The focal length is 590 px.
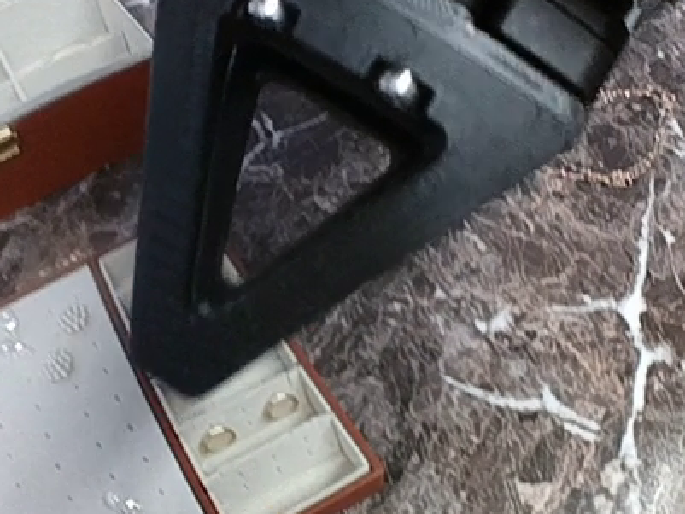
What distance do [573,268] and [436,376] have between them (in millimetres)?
91

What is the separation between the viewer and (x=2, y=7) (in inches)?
14.53

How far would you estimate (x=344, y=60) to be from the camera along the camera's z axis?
69mm

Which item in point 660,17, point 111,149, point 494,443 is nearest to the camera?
point 494,443

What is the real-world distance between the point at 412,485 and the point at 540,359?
79 mm

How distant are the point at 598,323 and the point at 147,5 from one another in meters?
0.440

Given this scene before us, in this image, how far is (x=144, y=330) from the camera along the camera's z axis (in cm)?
8.8

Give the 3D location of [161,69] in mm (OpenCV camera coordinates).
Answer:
(-24, -25, 73)

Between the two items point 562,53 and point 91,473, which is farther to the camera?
point 91,473

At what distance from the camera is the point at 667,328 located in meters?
0.248

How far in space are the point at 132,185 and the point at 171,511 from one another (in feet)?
0.650

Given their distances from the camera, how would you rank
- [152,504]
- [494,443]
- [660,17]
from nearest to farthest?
[152,504] → [494,443] → [660,17]

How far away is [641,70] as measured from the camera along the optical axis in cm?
37.9

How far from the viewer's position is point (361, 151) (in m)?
0.329

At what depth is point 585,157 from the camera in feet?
1.053

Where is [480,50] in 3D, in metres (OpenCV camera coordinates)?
(0.017, -0.025, 0.067)

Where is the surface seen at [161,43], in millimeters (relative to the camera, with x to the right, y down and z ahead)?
(-24, -28, 72)

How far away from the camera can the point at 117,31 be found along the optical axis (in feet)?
1.269

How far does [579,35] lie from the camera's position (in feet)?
0.227

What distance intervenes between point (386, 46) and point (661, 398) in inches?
8.87

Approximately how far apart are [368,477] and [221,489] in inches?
2.03

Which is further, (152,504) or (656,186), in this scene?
(656,186)

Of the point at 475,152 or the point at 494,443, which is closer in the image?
the point at 475,152
